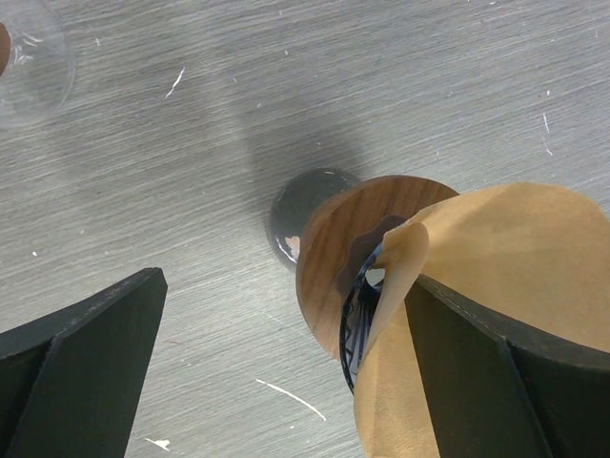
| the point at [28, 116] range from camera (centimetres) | 26.9 |
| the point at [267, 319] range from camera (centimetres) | 34.2 |
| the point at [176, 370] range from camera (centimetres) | 33.3 |
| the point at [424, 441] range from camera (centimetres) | 14.5 |
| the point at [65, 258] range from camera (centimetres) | 29.4 |
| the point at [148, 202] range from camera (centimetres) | 30.0 |
